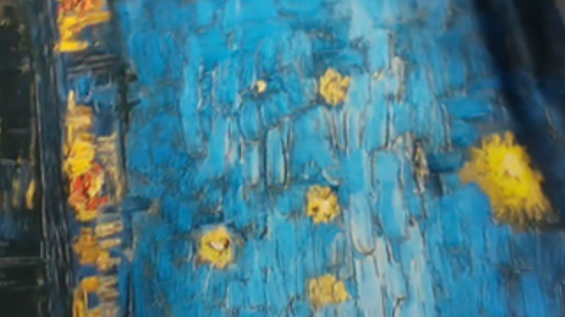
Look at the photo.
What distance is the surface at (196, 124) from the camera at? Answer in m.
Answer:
Estimated at 0.526 meters.
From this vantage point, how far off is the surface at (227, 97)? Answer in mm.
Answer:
Looks like 532 millimeters.
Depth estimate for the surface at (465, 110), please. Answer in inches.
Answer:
The depth is 20.9 inches.
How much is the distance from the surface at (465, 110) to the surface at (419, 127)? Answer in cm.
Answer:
I get 3.1 centimeters.
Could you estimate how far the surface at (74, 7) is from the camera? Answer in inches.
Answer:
About 21.6 inches from the camera.
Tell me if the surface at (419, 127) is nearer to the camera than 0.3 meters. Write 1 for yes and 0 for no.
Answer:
0
